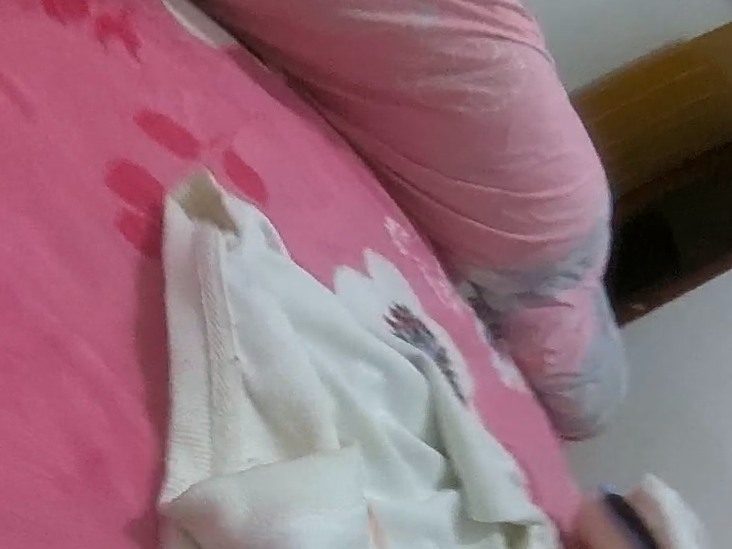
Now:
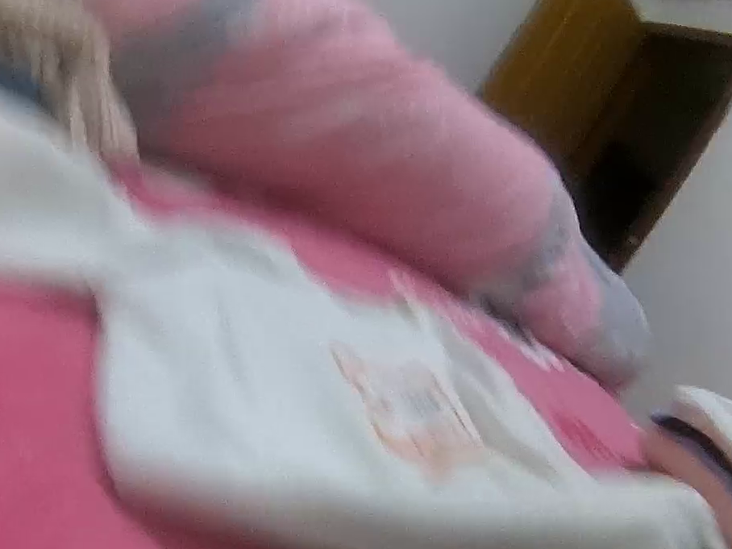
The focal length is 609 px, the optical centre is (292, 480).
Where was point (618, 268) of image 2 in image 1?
[619, 325]
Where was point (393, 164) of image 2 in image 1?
[441, 102]
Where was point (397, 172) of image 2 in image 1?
[442, 112]
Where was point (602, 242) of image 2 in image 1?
[612, 293]
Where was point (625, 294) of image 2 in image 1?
[618, 354]
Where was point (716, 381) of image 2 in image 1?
[663, 477]
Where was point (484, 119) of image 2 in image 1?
[564, 112]
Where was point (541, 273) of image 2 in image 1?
[545, 294]
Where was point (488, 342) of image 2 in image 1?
[463, 338]
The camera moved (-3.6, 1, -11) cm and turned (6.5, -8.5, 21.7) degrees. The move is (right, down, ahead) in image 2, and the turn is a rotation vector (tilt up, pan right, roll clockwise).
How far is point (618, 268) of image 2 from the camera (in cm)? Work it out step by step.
Match in image 1: (619, 325)
Lens distortion: too large to triangulate
Depth ≈ 192.7 cm
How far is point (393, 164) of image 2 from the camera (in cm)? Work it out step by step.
Match in image 1: (441, 102)
Lens distortion: too large to triangulate
Depth ≈ 65.5 cm
